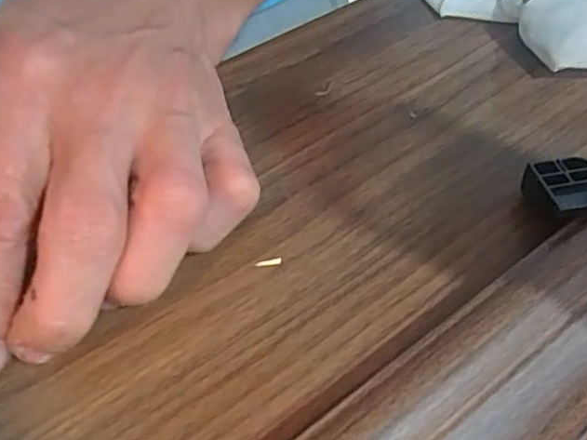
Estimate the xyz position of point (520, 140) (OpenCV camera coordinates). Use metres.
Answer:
(0.088, -0.030, 0.218)

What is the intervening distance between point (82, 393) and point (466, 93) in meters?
0.179

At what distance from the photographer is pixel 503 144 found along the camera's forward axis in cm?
21.6

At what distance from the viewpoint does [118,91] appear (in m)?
0.174

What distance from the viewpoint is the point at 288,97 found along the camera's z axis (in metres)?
0.242

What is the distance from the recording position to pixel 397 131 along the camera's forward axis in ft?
0.729

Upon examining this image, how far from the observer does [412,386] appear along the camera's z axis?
14.2 cm

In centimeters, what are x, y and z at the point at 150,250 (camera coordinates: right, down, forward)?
(-3.7, 0.9, 15.8)

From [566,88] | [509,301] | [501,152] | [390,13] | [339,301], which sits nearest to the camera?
[509,301]

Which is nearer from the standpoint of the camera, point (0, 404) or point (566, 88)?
point (0, 404)

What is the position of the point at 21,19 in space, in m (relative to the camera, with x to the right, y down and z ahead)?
(-0.075, -0.055, 0.178)

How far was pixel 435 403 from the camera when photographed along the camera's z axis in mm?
140

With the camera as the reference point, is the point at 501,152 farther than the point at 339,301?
Yes

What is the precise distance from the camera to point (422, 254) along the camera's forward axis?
185 millimetres

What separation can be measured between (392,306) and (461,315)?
2.4 centimetres

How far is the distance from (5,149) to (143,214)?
1.63 inches

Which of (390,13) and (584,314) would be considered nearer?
(584,314)

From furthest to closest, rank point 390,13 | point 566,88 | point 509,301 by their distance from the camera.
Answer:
point 390,13, point 566,88, point 509,301

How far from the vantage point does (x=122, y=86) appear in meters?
0.175

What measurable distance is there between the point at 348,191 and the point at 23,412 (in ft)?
0.396

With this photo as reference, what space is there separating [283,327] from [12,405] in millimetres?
76

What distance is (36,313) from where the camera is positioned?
0.493ft

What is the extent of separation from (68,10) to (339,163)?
0.097 metres
